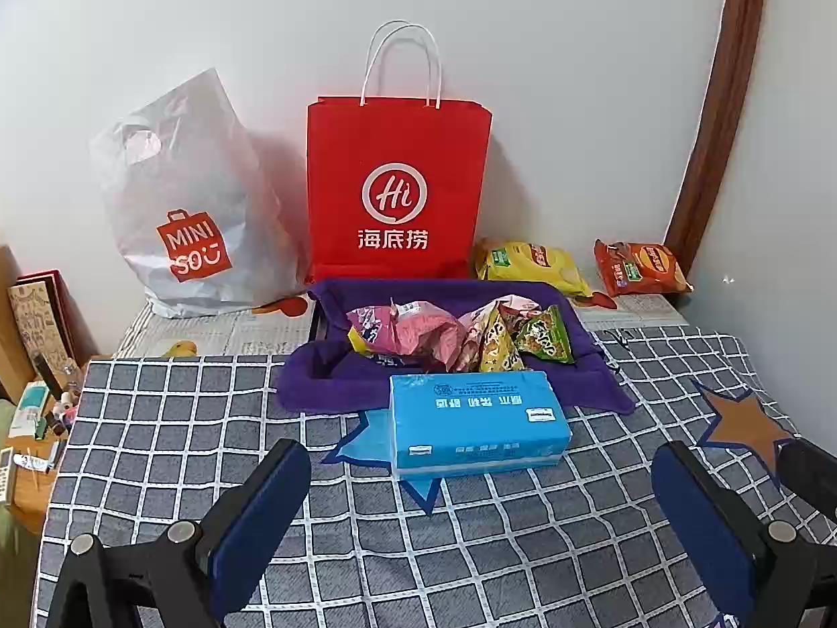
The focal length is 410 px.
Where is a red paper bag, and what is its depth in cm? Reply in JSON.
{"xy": [396, 170], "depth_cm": 48.5}
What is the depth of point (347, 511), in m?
0.310
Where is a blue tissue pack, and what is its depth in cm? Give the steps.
Position in the image: (479, 421)
Opposite edges: (390, 427), (566, 421)
Size in the image = √((566 − 390)² + (427 − 421)²) = 176 px
True size ≈ 15.5 cm
Depth = focal length × true size / size in the image = 410 × 15.5 / 176 = 36.1 cm
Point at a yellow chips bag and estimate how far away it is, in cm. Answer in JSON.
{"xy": [497, 261], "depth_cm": 62.3}
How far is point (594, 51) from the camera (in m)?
0.538
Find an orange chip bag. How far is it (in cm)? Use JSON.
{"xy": [631, 267], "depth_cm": 70.7}
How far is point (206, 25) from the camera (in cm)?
36.0
